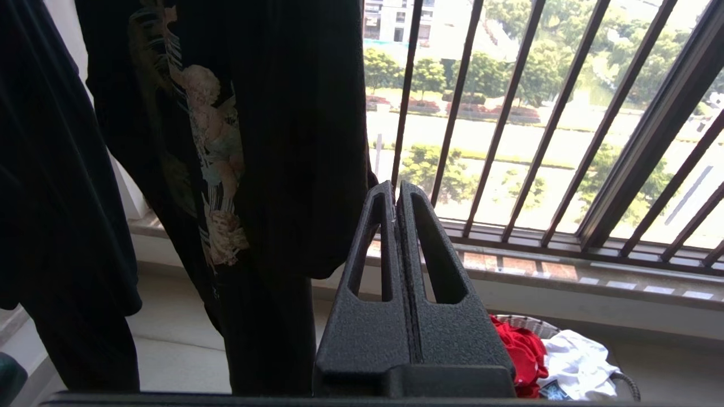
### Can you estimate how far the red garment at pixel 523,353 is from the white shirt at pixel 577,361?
Straight-line distance, the white shirt at pixel 577,361 to the red garment at pixel 523,353: 179 millimetres.

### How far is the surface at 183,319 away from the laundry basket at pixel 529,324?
Measured in 3D, the distance from the surface at 183,319 to the laundry basket at pixel 529,324 is 1136 millimetres.

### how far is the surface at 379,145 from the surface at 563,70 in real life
A string stretched from the surface at 563,70 to the surface at 379,145 would measure 497 millimetres.

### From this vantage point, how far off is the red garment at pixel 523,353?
From the lens, the red garment at pixel 523,353 is about 793 millimetres away.

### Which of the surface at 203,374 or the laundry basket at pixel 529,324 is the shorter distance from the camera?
Between the laundry basket at pixel 529,324 and the surface at 203,374, the nearer to the camera turns out to be the laundry basket at pixel 529,324.

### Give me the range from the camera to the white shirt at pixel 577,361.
In camera coordinates, the white shirt at pixel 577,361 has a depth of 859 millimetres.

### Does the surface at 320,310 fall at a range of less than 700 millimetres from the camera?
no

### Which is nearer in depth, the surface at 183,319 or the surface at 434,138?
For the surface at 183,319 versus the surface at 434,138, closer to the camera is the surface at 434,138.

